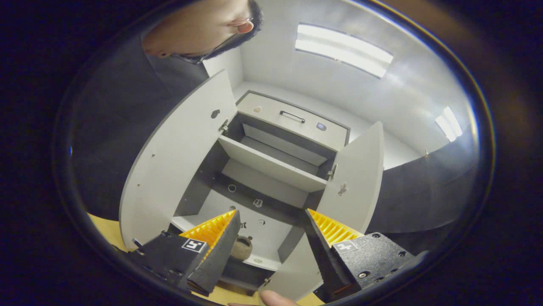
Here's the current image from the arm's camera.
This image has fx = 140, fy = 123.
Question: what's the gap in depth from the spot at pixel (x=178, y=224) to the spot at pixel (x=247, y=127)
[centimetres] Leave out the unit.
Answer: 33.8

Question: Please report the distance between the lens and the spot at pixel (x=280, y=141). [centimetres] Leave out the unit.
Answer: 68.0

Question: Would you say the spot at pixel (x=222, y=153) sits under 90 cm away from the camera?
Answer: Yes

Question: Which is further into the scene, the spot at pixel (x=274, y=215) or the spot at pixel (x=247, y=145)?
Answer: spot at pixel (x=247, y=145)

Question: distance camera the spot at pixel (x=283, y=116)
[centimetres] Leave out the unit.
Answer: 59.0

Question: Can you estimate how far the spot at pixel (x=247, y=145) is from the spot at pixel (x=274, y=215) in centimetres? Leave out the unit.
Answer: 49.1

